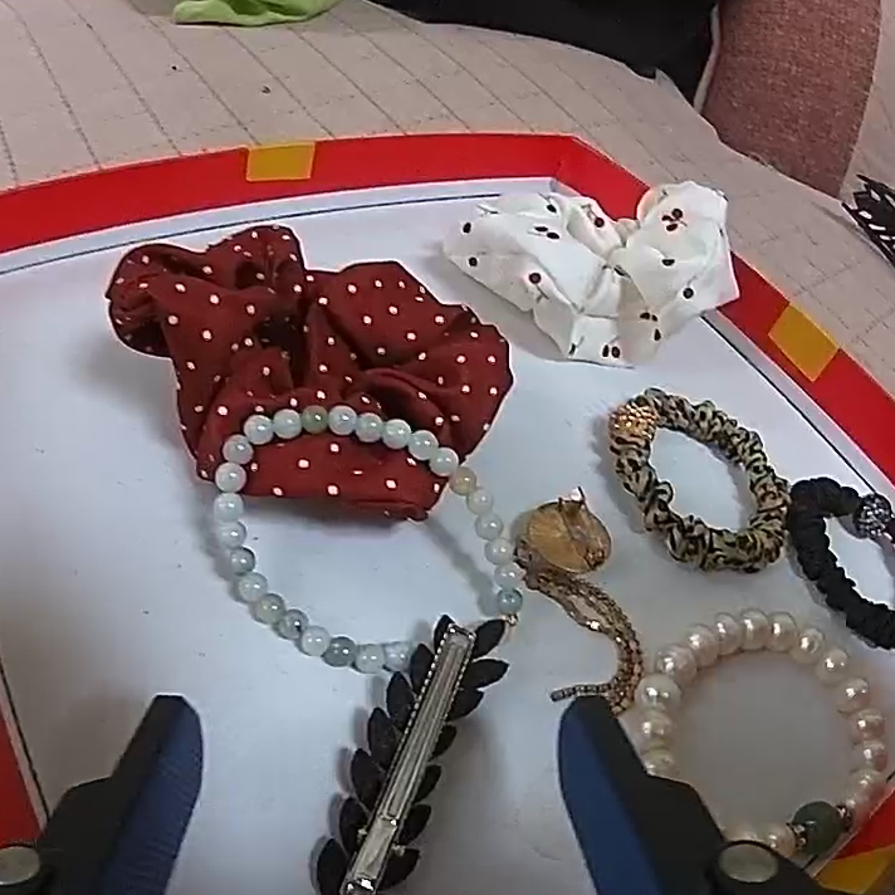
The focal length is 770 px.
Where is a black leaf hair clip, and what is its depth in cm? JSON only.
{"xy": [391, 774], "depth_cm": 13.3}
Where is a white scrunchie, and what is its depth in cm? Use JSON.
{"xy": [609, 287], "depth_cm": 21.6}
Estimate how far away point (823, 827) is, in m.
0.137
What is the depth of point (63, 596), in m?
0.154
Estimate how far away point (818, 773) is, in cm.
15.3
